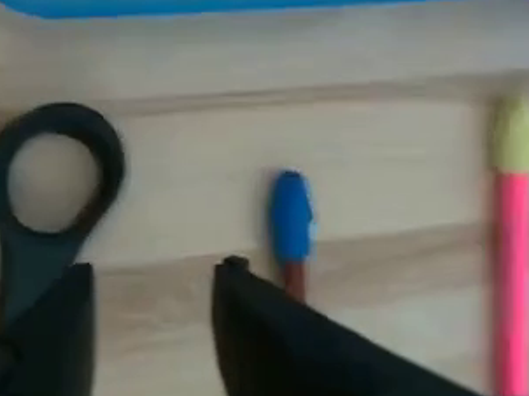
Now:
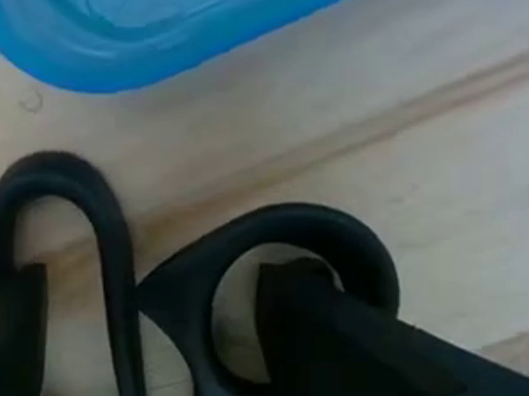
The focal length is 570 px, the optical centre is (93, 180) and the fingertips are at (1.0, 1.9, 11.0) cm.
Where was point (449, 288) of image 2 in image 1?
[155, 219]
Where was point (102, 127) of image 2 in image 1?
out of view
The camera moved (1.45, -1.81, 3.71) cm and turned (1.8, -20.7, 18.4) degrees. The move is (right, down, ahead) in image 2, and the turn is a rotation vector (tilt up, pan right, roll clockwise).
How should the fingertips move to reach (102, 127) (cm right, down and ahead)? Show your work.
Match in image 1: out of view, so can't triangulate
Depth by eye ≈ 9.4 cm
Right of the camera = (x - centre x) × depth / focal length = (102 - 93) × 9.4 / 570 = 0.1 cm
Down from the camera = (y - centre y) × depth / focal length = (127 - 180) × 9.4 / 570 = -0.9 cm
From the fingertips = (right, down, depth) - fingertips = (0.1, -0.9, 9.4) - (1.0, 1.9, 11.0) = (-0.9, -2.8, -1.6) cm
Between the fingers? no
